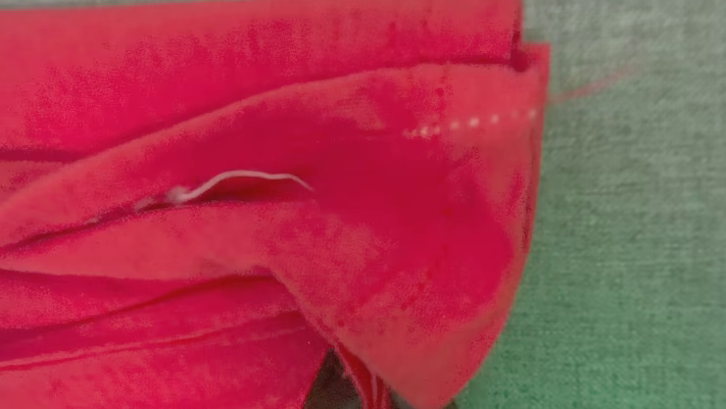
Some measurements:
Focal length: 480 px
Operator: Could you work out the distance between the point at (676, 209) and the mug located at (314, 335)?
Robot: No mug in view.
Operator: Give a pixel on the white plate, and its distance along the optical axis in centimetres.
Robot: Can't see any white plate.
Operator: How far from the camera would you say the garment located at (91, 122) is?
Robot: 10.1 cm.
